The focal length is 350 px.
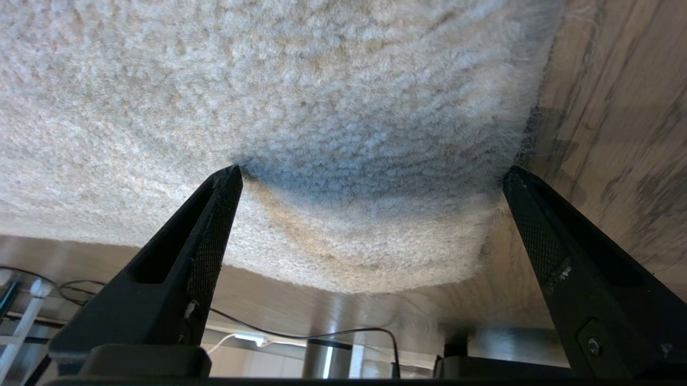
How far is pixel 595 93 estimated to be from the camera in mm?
101

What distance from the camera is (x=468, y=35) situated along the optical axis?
0.084 metres

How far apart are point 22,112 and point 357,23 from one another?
0.432 feet

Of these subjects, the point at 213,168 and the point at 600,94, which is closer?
the point at 600,94

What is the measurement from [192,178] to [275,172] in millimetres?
45

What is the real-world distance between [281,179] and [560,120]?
0.325ft

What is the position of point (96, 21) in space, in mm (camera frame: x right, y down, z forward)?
(-65, -47, 90)

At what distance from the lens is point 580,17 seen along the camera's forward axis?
0.083 metres

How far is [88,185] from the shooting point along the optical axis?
18.2 centimetres

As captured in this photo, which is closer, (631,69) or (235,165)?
(631,69)

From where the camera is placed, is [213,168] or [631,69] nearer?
[631,69]

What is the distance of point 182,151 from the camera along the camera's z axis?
0.134 meters

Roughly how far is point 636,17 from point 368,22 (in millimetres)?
64

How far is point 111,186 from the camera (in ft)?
0.583

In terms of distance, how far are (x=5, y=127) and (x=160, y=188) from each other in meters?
0.061

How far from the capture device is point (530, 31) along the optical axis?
84 millimetres

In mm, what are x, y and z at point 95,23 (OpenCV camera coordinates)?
(-66, -47, 90)

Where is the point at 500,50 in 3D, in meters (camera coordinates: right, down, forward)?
(0.040, -0.038, 0.087)

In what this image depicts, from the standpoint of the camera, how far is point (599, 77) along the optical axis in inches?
3.78

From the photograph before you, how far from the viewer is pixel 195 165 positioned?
0.141 meters
